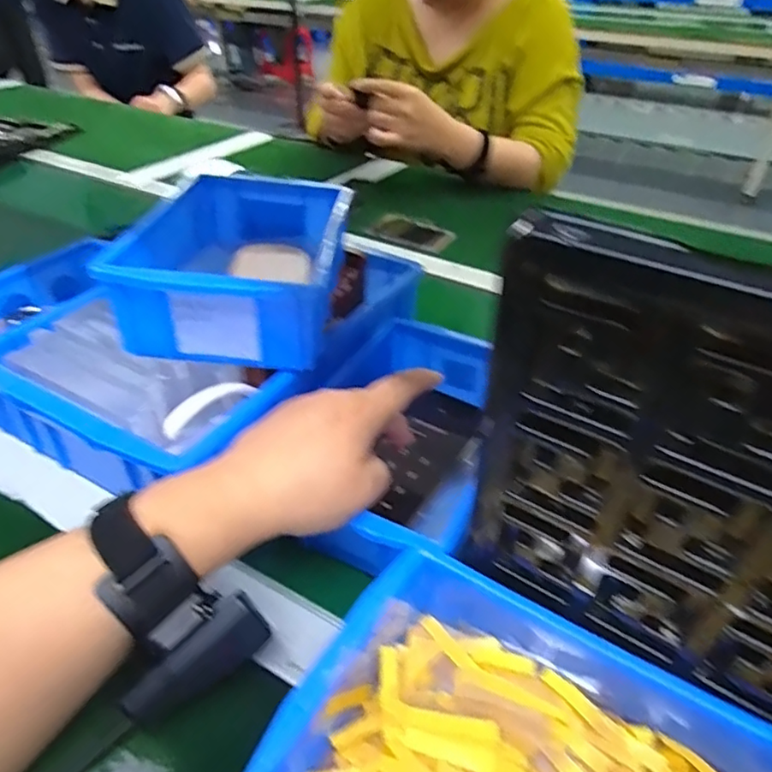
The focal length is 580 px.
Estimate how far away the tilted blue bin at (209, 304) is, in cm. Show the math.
Opposite edges: (89, 269), (340, 269)
Physical size ≈ 18.2 cm
Size in the image = 340 - 89 = 251 px
Depth = focal length × physical size / size in the image = 580 × 18.2 / 251 = 42.1 cm
